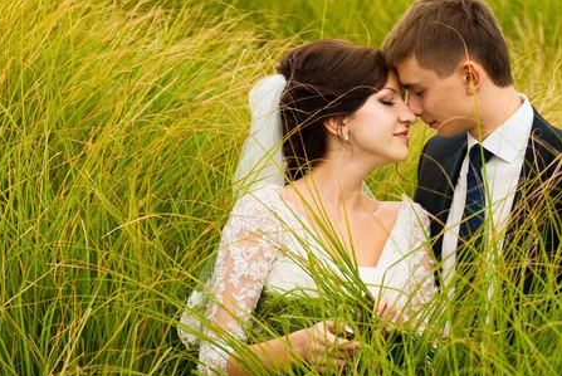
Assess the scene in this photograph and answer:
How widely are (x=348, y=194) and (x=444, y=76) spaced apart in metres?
0.54

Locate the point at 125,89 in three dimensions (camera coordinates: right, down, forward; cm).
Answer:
(-63, -40, 408)

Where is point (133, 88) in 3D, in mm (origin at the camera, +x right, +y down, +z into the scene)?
(-573, -387, 3935)

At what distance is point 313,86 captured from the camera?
3.54 meters

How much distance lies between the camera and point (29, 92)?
3.95 metres

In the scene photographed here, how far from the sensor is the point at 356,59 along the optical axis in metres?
3.51

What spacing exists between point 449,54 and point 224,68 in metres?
1.87

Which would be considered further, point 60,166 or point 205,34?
point 205,34

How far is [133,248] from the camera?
3.21 m

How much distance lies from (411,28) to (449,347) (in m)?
1.28

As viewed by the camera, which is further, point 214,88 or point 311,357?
point 214,88

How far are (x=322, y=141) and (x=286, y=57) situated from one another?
1.11 feet

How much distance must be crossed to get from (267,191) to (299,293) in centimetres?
47

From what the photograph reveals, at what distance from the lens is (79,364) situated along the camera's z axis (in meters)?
3.20

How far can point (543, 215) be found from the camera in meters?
3.17

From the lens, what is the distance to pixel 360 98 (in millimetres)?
3495

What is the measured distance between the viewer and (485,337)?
8.39 feet

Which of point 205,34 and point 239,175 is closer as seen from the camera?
point 239,175

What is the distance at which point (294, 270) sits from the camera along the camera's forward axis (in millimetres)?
3332

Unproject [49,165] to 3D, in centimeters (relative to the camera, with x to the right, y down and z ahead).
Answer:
(-84, -8, 368)

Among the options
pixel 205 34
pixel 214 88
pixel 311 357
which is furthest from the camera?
pixel 205 34

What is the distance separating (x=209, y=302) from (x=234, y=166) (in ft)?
2.77

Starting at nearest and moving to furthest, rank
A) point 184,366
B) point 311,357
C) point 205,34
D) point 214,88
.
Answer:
point 311,357 < point 184,366 < point 214,88 < point 205,34
